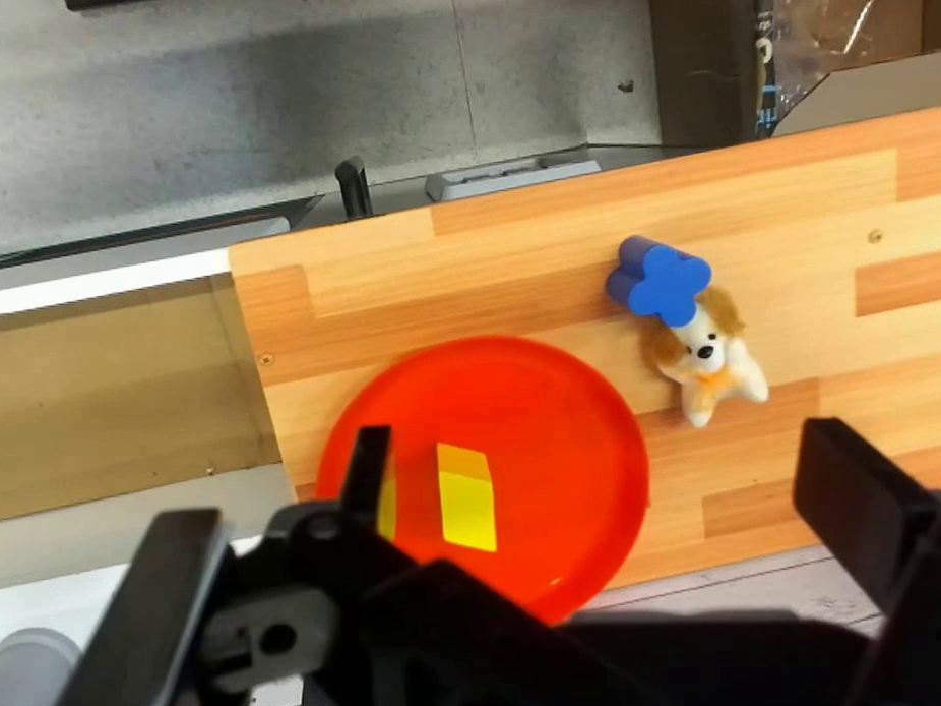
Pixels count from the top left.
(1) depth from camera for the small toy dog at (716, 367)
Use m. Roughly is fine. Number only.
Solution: 0.37
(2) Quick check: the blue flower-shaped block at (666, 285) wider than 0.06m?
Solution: no
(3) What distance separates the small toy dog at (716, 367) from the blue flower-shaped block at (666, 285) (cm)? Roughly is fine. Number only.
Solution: 5
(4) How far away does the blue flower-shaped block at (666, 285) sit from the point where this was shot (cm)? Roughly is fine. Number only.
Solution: 36
